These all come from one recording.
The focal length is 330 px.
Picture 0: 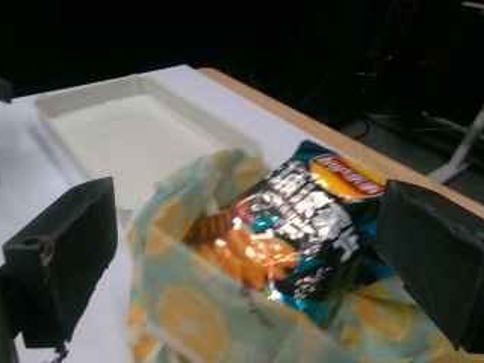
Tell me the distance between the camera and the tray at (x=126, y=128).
50.7cm from the camera.
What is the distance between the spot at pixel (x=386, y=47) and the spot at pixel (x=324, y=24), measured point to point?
It comes to 62.7cm.
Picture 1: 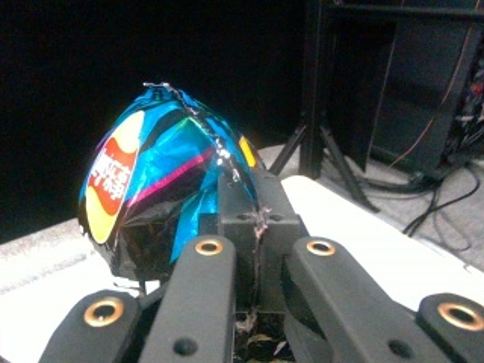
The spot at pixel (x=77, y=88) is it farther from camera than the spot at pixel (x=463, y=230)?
No.
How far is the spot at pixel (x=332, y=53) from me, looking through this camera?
Roughly 136.9cm from the viewpoint.
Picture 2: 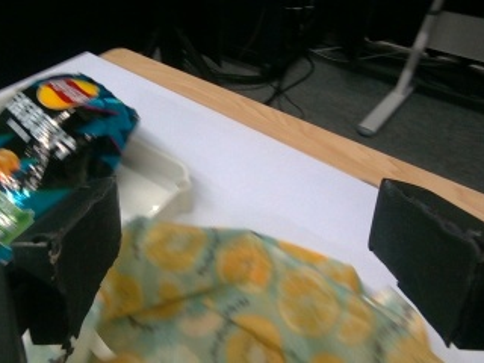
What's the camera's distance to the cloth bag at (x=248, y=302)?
The camera is 26.7cm from the cloth bag at (x=248, y=302).
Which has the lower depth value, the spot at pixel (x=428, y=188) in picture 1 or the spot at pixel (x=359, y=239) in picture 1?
The spot at pixel (x=359, y=239) in picture 1 is in front.
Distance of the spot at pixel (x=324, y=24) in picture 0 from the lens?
Estimated at 148.7cm.
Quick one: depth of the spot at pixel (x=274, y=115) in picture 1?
Looks like 148.1cm.
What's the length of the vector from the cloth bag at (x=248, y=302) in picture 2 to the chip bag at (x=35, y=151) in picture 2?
I'd say 22.9cm.
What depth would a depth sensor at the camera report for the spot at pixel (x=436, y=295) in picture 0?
It's roughly 7.8cm from the lens.
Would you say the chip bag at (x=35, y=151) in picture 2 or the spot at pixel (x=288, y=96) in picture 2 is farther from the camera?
The spot at pixel (x=288, y=96) in picture 2 is further.
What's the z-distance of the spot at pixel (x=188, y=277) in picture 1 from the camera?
Depth: 6.3cm.
